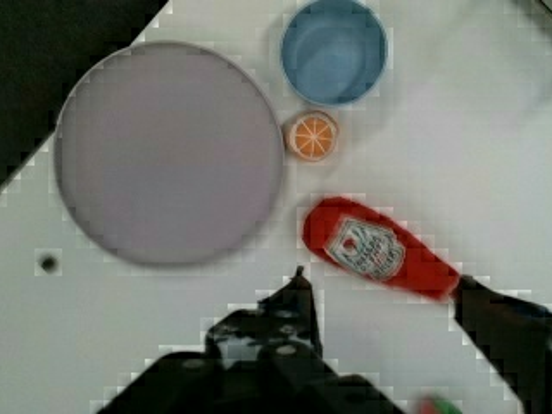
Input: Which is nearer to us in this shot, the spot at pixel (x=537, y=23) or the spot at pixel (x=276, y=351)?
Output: spot at pixel (x=276, y=351)
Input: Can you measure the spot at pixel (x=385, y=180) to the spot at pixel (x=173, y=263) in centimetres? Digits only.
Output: 25
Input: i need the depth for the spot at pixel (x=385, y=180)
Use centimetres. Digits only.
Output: 59
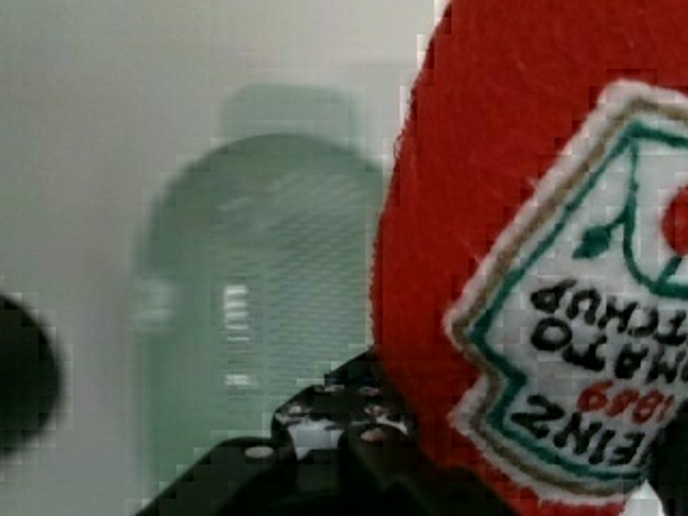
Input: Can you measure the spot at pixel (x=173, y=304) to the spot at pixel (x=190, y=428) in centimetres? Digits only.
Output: 7
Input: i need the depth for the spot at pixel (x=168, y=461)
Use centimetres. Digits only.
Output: 36
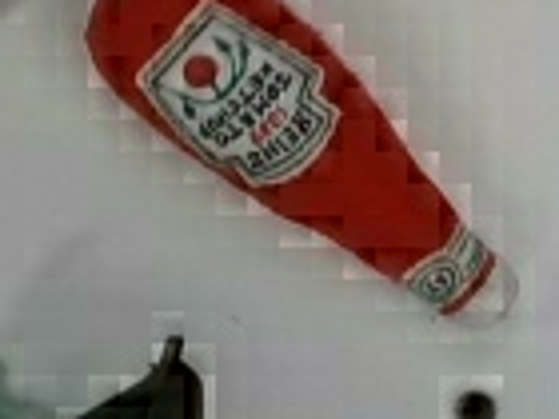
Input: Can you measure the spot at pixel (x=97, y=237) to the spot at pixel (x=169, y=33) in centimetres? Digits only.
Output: 9
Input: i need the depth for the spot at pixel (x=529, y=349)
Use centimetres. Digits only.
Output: 51
